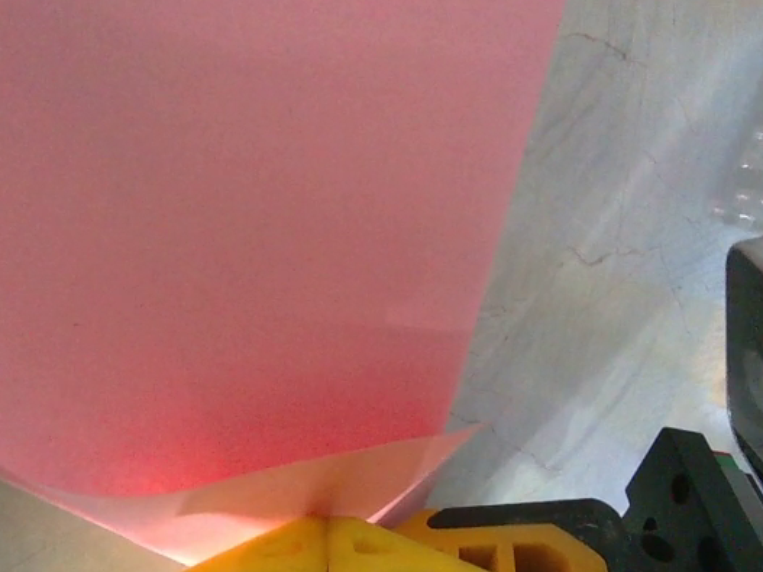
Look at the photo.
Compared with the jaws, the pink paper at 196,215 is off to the left.
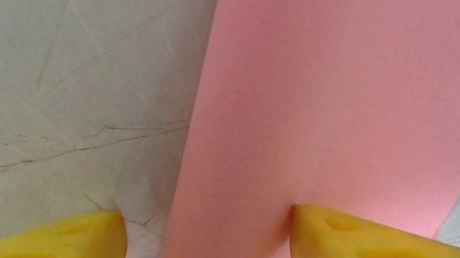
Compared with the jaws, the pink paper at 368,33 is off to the right.
